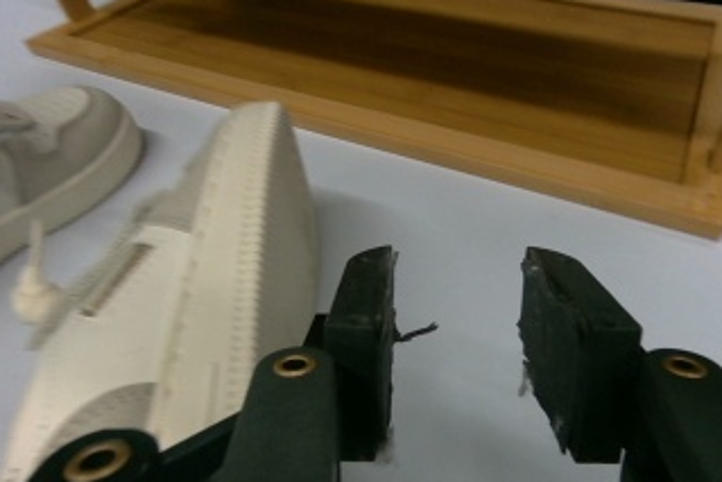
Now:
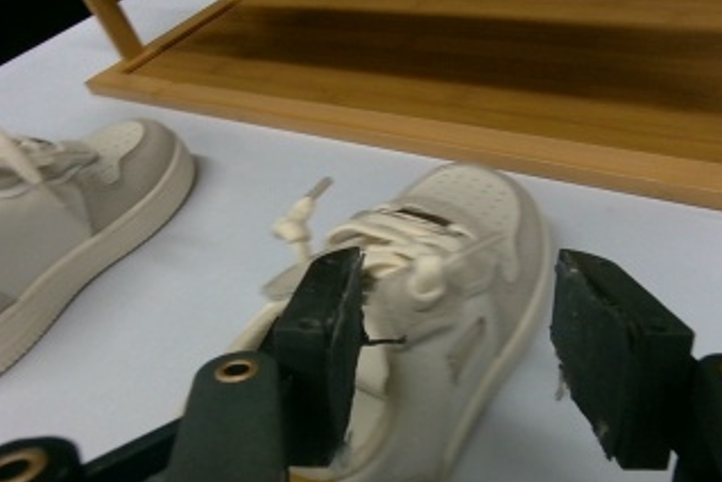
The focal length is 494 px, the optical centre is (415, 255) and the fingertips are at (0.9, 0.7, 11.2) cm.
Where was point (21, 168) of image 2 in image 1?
out of view
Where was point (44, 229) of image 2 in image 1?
out of view
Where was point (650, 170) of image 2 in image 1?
[594, 181]
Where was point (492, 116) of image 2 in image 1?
[448, 116]
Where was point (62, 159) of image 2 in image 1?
out of view
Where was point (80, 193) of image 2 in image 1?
[9, 160]
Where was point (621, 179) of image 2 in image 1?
[566, 188]
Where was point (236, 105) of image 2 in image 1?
[190, 81]
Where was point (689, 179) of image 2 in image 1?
[628, 193]
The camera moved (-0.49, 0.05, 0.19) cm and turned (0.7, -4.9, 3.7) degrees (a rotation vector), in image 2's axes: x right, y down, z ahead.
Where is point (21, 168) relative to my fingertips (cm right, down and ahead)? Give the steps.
Same point in image 1: out of view, so can't triangulate
Estimated depth ≈ 19.7 cm
Right of the camera ≈ -15.9 cm
Down from the camera ≈ -3.5 cm
From the fingertips = (right, down, depth) - fingertips = (-15.9, -3.5, 19.7) - (0.9, 0.7, 11.2) = (-16.8, -4.2, 8.5) cm
Between the fingers? no
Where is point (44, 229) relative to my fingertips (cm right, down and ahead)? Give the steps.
Same point in image 1: out of view, so can't triangulate
Estimated depth ≈ 21.0 cm
Right of the camera ≈ -16.0 cm
Down from the camera ≈ -1.1 cm
From the fingertips = (right, down, depth) - fingertips = (-16.0, -1.1, 21.0) - (0.9, 0.7, 11.2) = (-16.9, -1.8, 9.8) cm
Between the fingers? no
